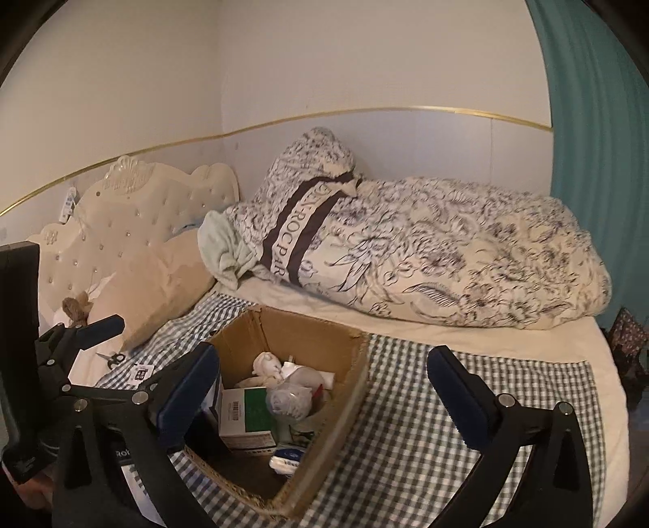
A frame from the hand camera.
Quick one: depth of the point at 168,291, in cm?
Around 63.5 cm.

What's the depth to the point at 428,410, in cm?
I'd say 36.3 cm.

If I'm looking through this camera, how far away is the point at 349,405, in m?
I'd say 0.295 m.

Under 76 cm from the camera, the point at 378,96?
No

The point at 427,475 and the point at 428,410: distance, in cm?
roughly 12.8 cm

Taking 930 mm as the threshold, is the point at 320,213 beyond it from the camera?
No

